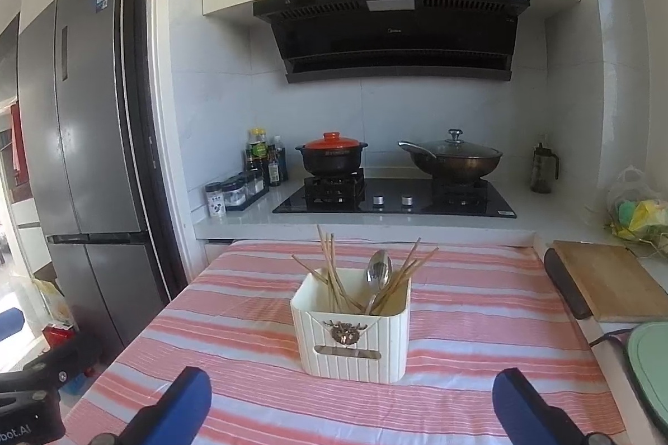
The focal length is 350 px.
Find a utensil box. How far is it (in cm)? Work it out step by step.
Location: (363, 348)
Edges: (294, 325), (408, 333)
Apparent size = √((408 - 294)² + (333 - 325)²) = 114 px
True size ≈ 15.6 cm
Depth = focal length × true size / apparent size = 350 × 15.6 / 114 = 47.9 cm
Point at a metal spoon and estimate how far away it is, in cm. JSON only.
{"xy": [379, 267], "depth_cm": 52.2}
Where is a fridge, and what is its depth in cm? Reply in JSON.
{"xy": [90, 235], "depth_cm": 108.3}
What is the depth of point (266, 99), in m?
1.348
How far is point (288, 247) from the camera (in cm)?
93.4
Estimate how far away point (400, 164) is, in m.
1.388
